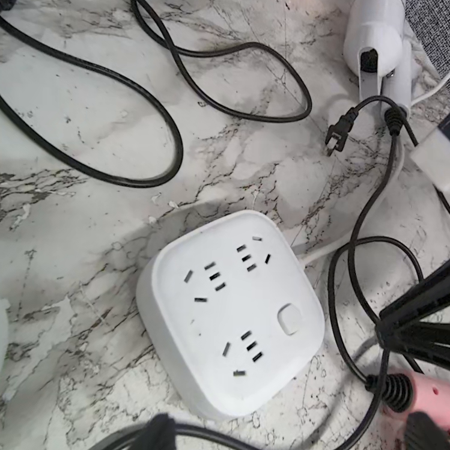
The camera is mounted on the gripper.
the white socket block near (229, 302) breadth	97 mm
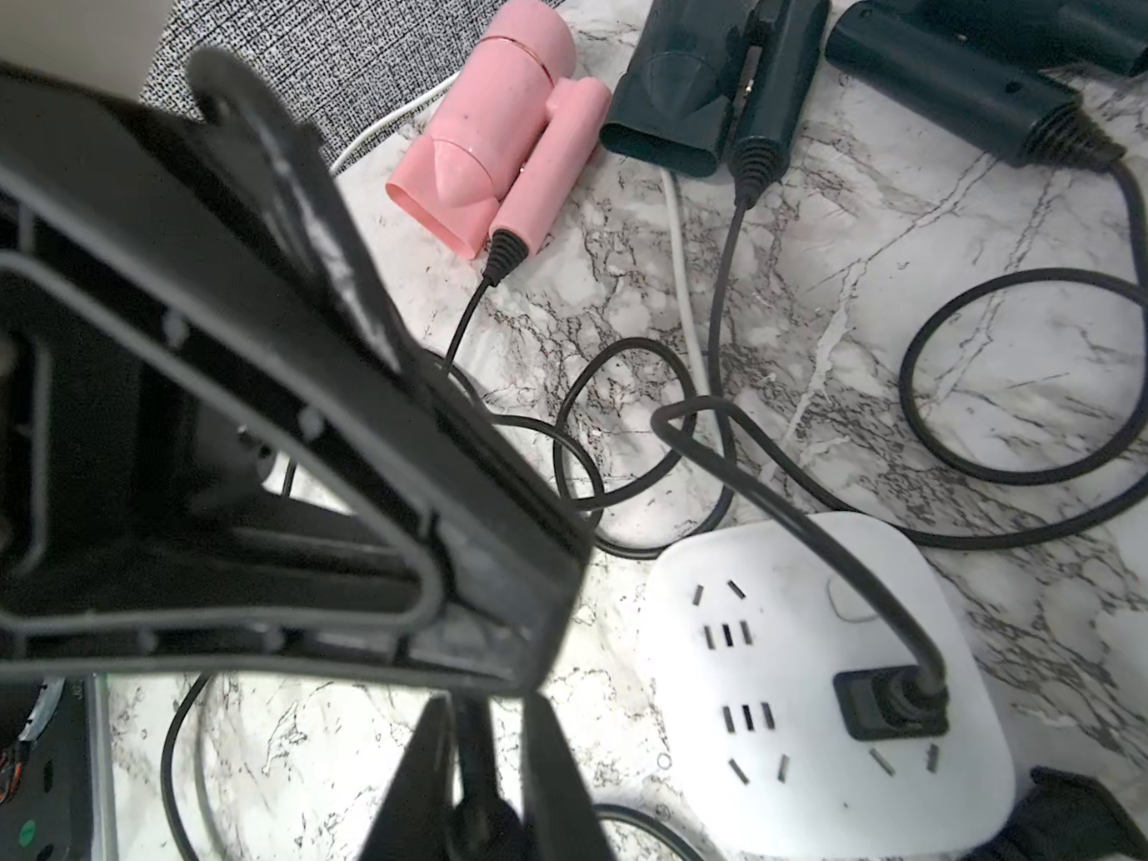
the pink blow dryer breadth	96 mm
